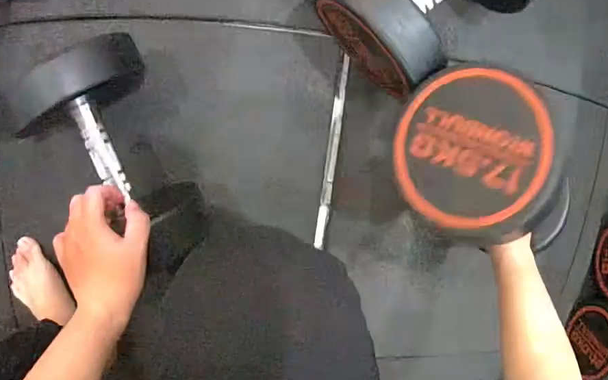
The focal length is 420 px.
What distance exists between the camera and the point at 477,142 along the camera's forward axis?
0.355 metres

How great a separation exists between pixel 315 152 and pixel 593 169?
0.523 metres

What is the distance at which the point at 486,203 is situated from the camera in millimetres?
335

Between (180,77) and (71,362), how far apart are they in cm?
38.1

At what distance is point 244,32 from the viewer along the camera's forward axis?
20.97 inches

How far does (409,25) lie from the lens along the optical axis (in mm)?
379

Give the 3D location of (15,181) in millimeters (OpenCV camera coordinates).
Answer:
(-435, -20, 529)

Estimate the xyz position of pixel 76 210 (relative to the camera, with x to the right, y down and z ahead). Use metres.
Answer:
(-0.239, 0.018, 0.398)

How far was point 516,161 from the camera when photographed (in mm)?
327

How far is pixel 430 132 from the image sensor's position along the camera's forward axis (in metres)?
0.381

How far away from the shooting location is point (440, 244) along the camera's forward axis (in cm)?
63.8

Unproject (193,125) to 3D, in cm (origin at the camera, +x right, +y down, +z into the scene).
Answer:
(-14.5, -8.6, 53.8)

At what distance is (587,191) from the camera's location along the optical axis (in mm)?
658

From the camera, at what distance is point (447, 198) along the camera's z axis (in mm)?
357
